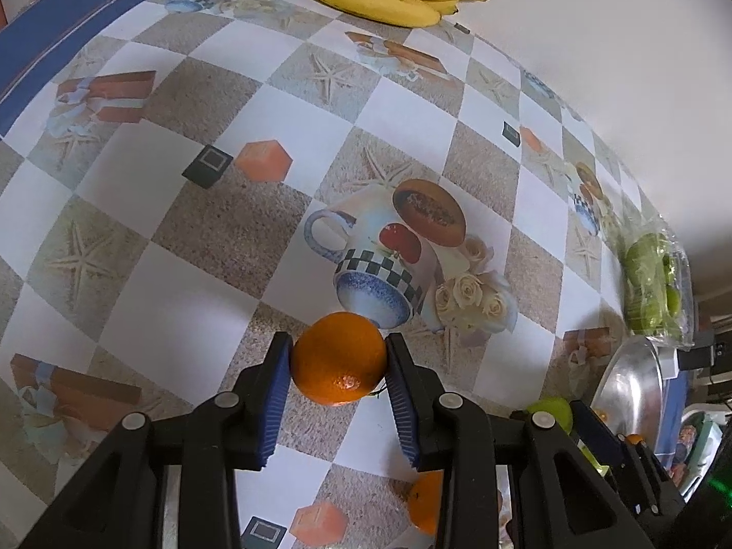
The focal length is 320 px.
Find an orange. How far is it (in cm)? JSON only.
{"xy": [338, 358], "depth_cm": 10.2}
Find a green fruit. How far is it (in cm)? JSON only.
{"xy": [558, 407], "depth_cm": 14.9}
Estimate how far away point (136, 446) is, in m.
0.055
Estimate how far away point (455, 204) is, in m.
0.196
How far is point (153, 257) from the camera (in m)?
0.143
